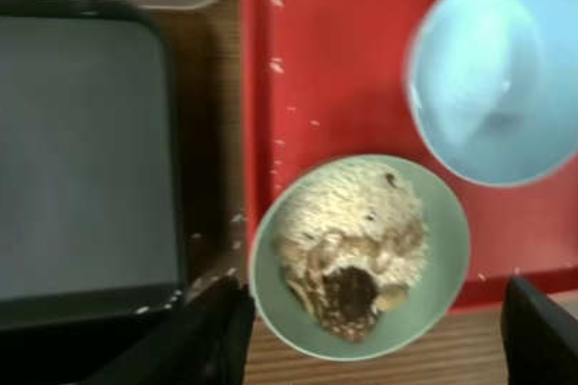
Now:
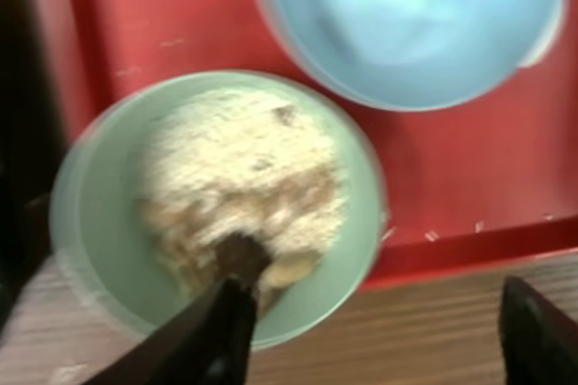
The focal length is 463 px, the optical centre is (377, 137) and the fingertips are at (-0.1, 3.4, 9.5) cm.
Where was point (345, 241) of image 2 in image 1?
[426, 278]
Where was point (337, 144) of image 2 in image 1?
[430, 203]
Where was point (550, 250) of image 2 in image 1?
[567, 290]
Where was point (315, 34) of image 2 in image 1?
[423, 123]
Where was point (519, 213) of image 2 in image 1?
[546, 261]
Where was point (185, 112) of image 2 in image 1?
[321, 174]
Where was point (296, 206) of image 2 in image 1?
[397, 249]
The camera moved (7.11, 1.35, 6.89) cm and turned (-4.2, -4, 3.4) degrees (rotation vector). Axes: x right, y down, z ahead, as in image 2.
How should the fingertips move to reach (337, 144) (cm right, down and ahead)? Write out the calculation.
In image 1: (430, 203)
Lens distortion: small
With the camera's turn undone = (430, 203) rotated by (4.2, 4, -3.4) degrees = (465, 165)
Disparity in x = 465 - 337 = 128 px
Pixels from centre = 465 - 377 = 88 px
Depth = (focal length × move right - pixels from centre × move ahead) / disparity = (463 × 7.11 - 88 × 6.89) / 128 = (3291.93 - 606.32) / 128 = 2685.61 / 128 = 21.0 cm
Right of the camera = (x - centre x) × depth / focal length = (337 - 377) × 21.0 / 463 = -1.8 cm
Down from the camera = (y - centre y) × depth / focal length = (144 - 137) × 21.0 / 463 = 0.3 cm
Offset = (right, down, depth) - fingertips = (-1.8, 0.3, 21.0) - (-0.1, 3.4, 9.5) = (-1.7, -3.1, 11.5) cm
Would the fingertips close on that exact spot? no
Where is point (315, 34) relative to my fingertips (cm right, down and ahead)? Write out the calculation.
In image 1: (423, 123)
Lens distortion: small
With the camera's turn undone = (423, 123) rotated by (4.2, 4, -3.4) degrees = (454, 85)
Disparity in x = 454 - 315 = 139 px
Pixels from centre = 454 - 377 = 77 px
Depth = (focal length × move right - pixels from centre × move ahead) / disparity = (463 × 7.11 - 77 × 6.89) / 139 = (3291.93 - 530.53) / 139 = 2761.4 / 139 = 19.9 cm
Right of the camera = (x - centre x) × depth / focal length = (315 - 377) × 19.9 / 463 = -2.7 cm
Down from the camera = (y - centre y) × depth / focal length = (34 - 137) × 19.9 / 463 = -4.4 cm
Offset = (right, down, depth) - fingertips = (-2.7, -4.4, 19.9) - (-0.1, 3.4, 9.5) = (-2.6, -7.8, 10.4) cm
Would the fingertips close on that exact spot? no
